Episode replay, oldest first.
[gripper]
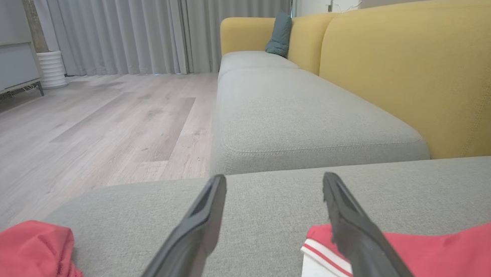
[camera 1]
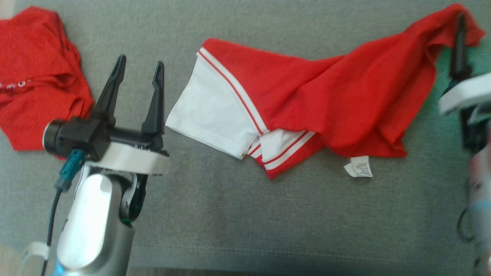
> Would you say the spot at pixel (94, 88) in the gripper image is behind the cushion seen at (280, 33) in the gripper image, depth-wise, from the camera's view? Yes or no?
yes
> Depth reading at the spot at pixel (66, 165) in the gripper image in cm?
The distance between the camera and the spot at pixel (66, 165) in the gripper image comes out to 123 cm.
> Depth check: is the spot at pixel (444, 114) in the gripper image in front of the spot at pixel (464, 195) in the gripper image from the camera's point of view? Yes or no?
no
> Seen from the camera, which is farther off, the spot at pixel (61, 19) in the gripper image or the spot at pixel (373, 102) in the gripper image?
Between the spot at pixel (61, 19) in the gripper image and the spot at pixel (373, 102) in the gripper image, the more distant from the lens is the spot at pixel (61, 19) in the gripper image.
